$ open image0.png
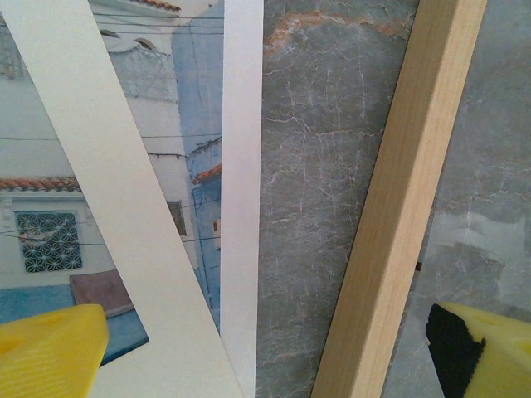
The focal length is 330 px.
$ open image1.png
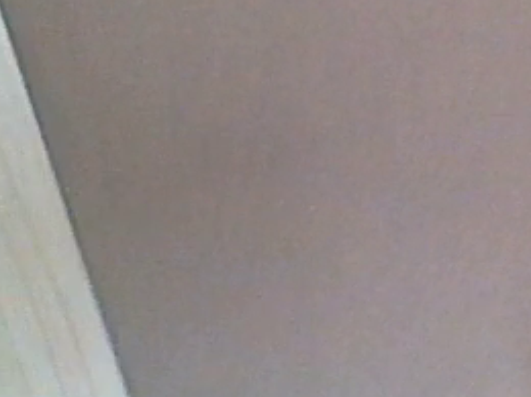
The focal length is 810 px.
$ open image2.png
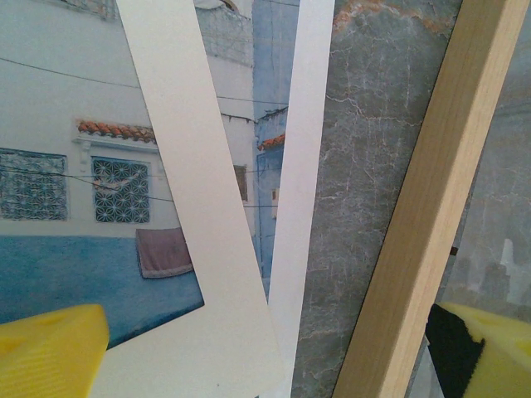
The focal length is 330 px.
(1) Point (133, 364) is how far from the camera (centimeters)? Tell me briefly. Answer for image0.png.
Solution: Measured from the camera, point (133, 364) is 12 cm away.
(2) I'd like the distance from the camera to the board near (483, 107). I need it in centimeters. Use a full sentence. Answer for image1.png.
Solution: The camera is separated from the board near (483, 107) by 16 cm.
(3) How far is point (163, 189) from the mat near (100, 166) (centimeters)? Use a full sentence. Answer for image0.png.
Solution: In the real scene, point (163, 189) and the mat near (100, 166) are separated by 2 cm, point to point.
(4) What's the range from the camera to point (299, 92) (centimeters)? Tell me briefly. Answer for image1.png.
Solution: Point (299, 92) sits 15 cm from the camera.
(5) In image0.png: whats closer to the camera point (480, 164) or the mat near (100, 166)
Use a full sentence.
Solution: In the comparison between point (480, 164) and the mat near (100, 166), the closer to the camera is the mat near (100, 166).
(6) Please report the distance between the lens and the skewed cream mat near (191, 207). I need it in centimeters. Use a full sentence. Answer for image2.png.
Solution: The skewed cream mat near (191, 207) appears at a camera distance of 12 cm.
